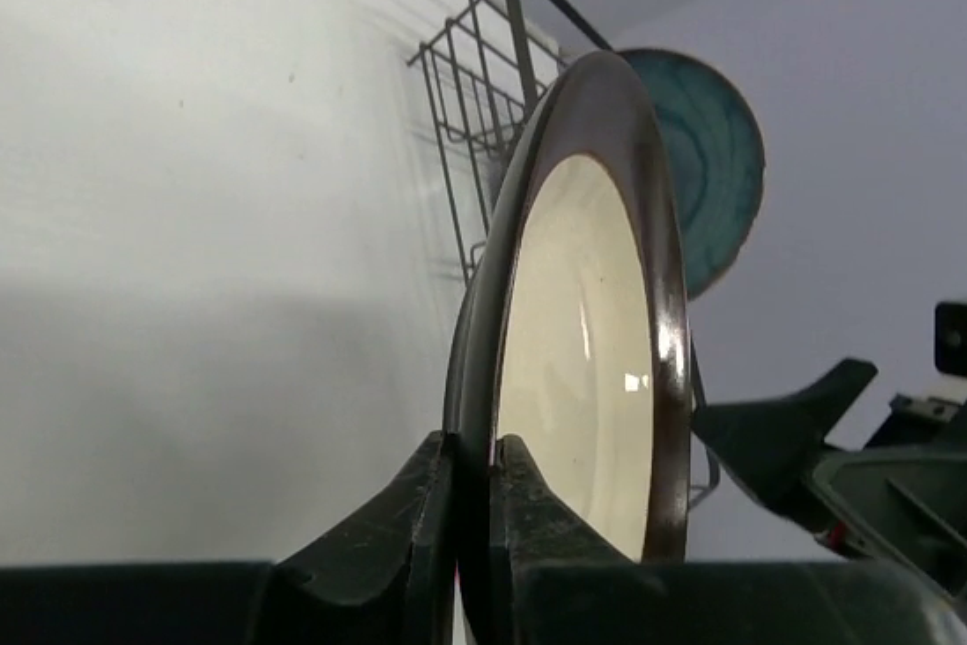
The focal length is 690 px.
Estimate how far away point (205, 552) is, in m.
0.29
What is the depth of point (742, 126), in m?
0.53
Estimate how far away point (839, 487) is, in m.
0.27
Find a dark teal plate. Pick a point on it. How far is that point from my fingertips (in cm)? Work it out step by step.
Where the fingertips would meet: at (477, 443), depth ≈ 14.9 cm
Dark teal plate: at (708, 129), depth ≈ 53.8 cm
Forward = object depth - fingertip depth = 53.8 - 14.9 = 38.9 cm
Right of the fingertips ≈ 16.6 cm
Down from the fingertips ≈ -20.3 cm
Total distance = √(forward² + right² + down²) = √(38.9² + 16.6² + (-20.3)²) = 46.9 cm
